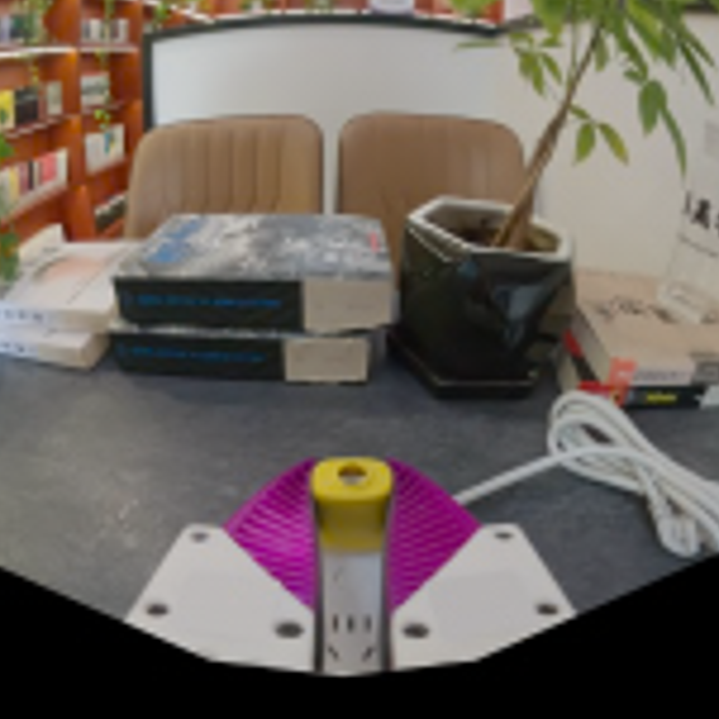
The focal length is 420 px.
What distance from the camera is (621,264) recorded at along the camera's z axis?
1.888 feet

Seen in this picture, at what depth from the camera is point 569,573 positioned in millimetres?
186

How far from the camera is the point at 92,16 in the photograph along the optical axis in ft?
5.10

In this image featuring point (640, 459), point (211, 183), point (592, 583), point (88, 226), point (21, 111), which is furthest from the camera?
point (88, 226)

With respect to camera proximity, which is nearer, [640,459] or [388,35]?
[640,459]

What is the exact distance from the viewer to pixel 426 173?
75.6cm

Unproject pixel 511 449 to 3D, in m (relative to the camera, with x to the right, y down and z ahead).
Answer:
(0.101, 0.063, 0.261)

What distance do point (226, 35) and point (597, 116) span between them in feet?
3.63

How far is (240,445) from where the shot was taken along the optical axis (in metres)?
0.26

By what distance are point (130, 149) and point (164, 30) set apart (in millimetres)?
2051

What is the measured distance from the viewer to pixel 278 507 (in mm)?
116

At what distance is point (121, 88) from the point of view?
2.23 meters

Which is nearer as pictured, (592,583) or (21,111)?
(592,583)

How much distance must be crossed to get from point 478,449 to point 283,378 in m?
0.15

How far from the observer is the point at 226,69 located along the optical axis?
1.03m

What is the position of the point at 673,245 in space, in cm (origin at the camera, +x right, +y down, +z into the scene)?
(30.5, -9.5, 30.3)

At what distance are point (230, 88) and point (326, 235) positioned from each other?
1124mm

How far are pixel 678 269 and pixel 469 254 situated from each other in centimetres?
24.5

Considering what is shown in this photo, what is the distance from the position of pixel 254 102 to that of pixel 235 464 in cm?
124.5

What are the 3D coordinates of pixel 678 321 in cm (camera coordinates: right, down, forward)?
(30.1, -2.2, 30.4)

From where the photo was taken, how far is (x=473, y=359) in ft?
0.91

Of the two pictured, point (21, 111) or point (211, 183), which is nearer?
point (211, 183)

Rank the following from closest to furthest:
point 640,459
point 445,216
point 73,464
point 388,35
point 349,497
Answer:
1. point 349,497
2. point 640,459
3. point 73,464
4. point 445,216
5. point 388,35
